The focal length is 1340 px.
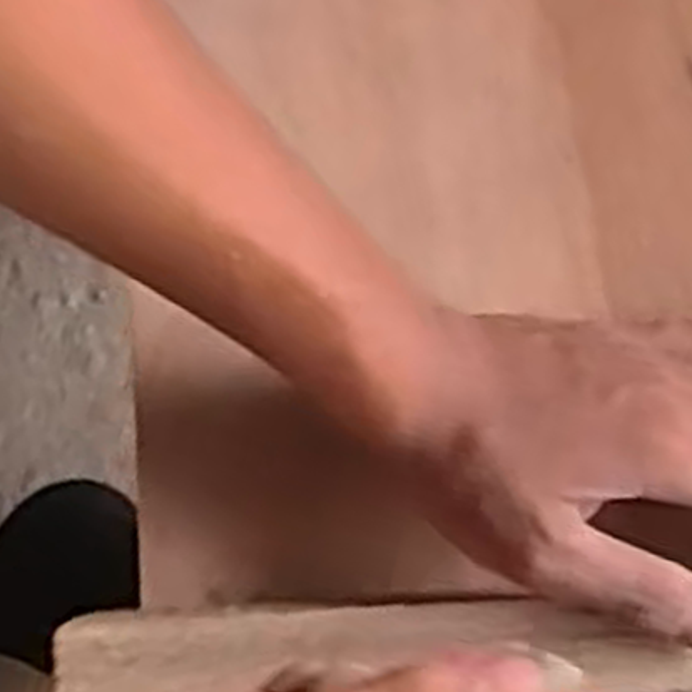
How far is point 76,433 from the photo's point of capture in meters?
0.689

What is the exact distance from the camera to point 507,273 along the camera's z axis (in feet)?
1.466

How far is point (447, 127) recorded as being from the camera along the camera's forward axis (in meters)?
0.464

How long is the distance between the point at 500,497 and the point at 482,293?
8.8 centimetres

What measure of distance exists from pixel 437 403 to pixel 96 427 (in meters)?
0.336

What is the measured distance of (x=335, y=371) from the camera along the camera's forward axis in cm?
38.0

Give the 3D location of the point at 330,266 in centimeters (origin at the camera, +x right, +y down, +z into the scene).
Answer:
(-0.4, -2.1, 36.1)

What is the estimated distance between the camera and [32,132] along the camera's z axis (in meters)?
0.307

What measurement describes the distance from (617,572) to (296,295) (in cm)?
12.0

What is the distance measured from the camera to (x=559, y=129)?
0.462 metres

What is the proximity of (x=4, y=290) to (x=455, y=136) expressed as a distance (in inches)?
12.86

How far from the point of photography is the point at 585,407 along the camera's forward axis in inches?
15.16

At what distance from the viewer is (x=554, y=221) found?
1.487 feet

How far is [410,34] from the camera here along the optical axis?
0.473m

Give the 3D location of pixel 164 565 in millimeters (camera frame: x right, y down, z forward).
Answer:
(-59, 71, 453)

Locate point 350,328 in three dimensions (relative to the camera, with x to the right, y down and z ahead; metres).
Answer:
(0.001, -0.005, 0.366)

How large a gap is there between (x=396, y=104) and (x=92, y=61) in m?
0.182
